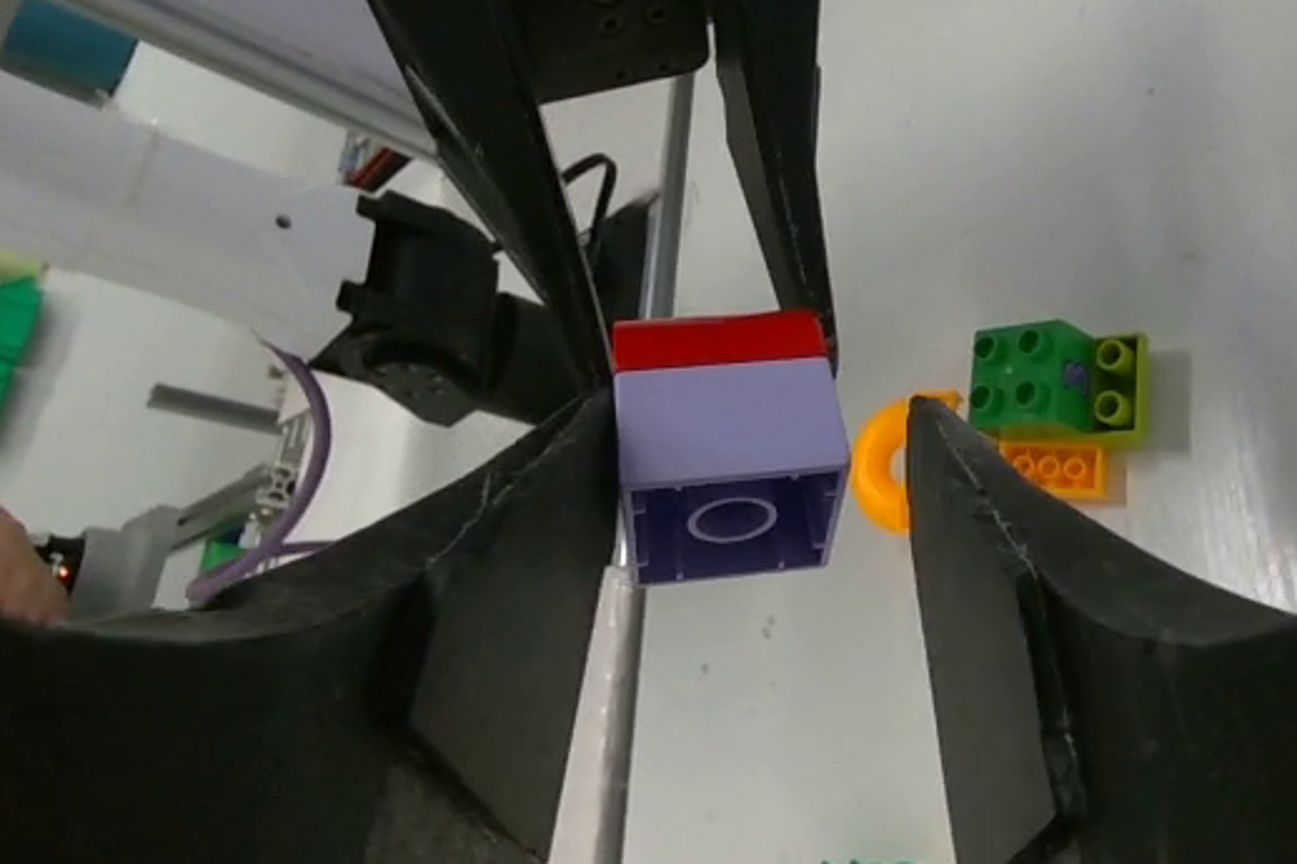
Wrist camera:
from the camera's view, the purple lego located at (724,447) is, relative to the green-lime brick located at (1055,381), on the left.
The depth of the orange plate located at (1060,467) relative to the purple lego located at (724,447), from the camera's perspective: farther.
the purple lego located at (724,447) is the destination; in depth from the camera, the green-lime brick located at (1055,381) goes closer
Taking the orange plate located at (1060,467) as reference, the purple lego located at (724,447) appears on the left side in the photo.
